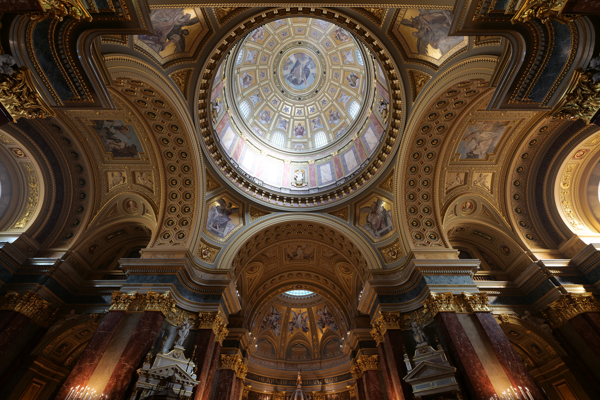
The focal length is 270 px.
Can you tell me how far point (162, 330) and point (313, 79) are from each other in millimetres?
21906

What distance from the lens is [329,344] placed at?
27.3 metres

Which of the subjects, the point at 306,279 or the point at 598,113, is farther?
the point at 306,279

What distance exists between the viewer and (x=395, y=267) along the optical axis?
45.7 ft

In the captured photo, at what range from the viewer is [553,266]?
1211cm

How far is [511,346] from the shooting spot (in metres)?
9.89

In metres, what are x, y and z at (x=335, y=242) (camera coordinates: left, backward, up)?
(-2.29, -17.47, -2.77)

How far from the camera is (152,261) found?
12.0 meters

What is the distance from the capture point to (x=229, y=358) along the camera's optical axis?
52.4ft

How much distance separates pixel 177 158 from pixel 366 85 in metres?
13.2

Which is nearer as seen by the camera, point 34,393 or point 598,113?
point 598,113

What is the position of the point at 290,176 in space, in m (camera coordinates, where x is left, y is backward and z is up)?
(0.73, -19.94, 1.71)

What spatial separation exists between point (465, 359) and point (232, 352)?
42.3ft

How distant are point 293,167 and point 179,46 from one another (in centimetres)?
1138

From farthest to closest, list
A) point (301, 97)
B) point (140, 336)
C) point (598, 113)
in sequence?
1. point (301, 97)
2. point (140, 336)
3. point (598, 113)

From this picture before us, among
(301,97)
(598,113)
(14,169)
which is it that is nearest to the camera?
(598,113)

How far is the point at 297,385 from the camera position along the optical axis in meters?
21.7

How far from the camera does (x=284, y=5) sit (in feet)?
24.6

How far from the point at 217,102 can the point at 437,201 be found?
13.8 m

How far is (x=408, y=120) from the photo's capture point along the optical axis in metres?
13.0

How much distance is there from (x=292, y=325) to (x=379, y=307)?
60.2ft

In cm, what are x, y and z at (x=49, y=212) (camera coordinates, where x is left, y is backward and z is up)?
(1215, -1308, -60)
